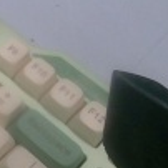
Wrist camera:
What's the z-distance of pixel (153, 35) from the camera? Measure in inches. Pixel (153, 35) sits about 12.7 in away.
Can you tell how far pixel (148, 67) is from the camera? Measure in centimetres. I'd say 29.5 cm.
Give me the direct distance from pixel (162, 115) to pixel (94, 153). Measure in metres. approx 0.105 m
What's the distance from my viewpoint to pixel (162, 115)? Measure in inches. Its depth is about 3.4 in.
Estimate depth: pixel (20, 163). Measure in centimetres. Looks like 16.4 cm.
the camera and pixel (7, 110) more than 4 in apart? Yes
